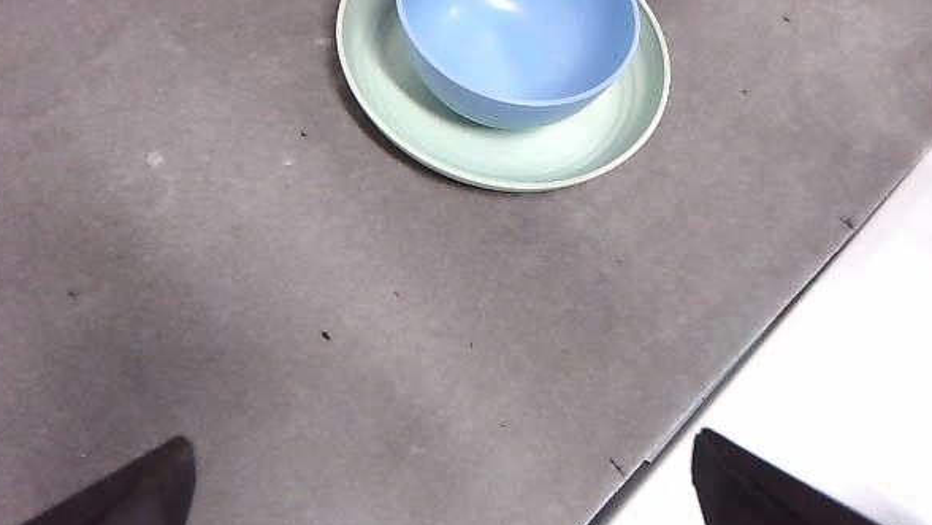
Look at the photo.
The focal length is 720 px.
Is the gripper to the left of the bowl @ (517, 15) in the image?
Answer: Yes
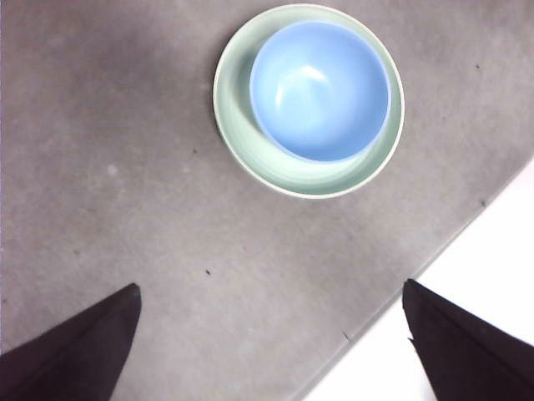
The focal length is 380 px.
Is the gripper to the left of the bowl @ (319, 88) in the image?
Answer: Yes
